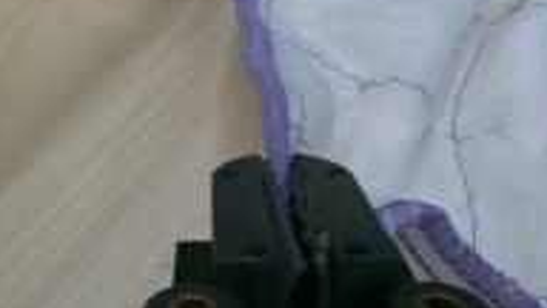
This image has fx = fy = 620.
- Give me the depth of pixel column 112, row 255. Answer in cm.
- The camera is 13.7 cm from pixel column 112, row 255.
- Give me the depth of pixel column 374, row 61. Answer in cm.
- The camera is 16.8 cm from pixel column 374, row 61.
- Give me the depth of pixel column 391, row 189. Answer in cm.
- The camera is 14.3 cm from pixel column 391, row 189.
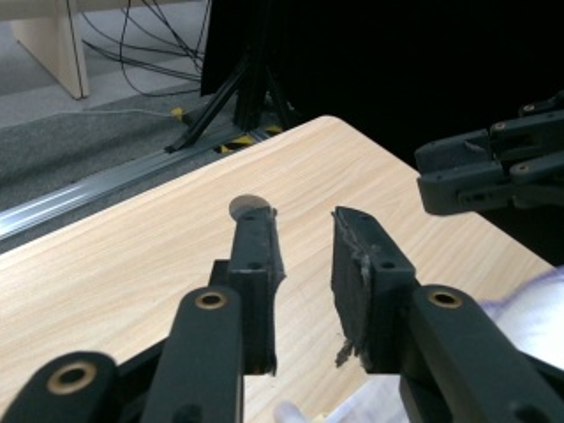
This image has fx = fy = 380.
- Give me the depth of pixel column 462, row 400. Answer in cm.
- The camera is 5.0 cm from pixel column 462, row 400.
- Give me the depth of pixel column 445, row 171. Answer in cm.
- The camera is 20.0 cm from pixel column 445, row 171.
- Give me the depth of pixel column 184, row 180. Answer in cm.
- The camera is 42.5 cm from pixel column 184, row 180.
